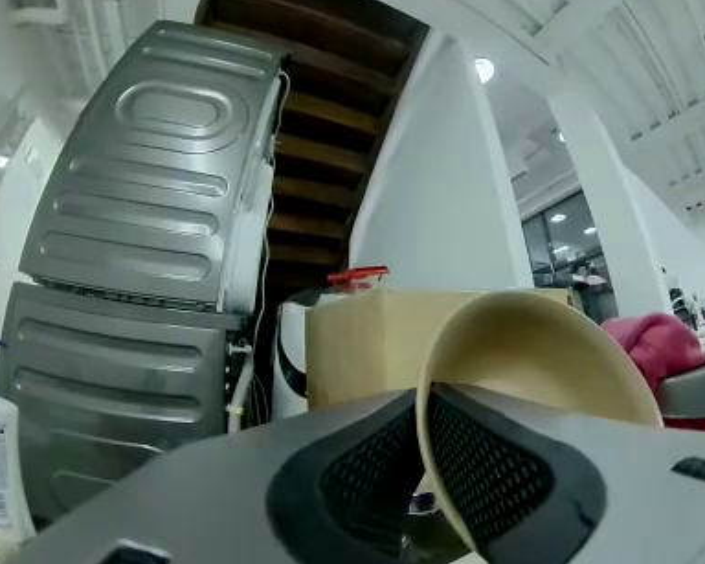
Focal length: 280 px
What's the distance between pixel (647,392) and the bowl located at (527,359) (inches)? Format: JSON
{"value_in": 2.8}

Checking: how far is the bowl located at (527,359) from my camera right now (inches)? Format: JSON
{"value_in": 5.0}

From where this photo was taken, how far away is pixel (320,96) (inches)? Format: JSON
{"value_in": 59.2}

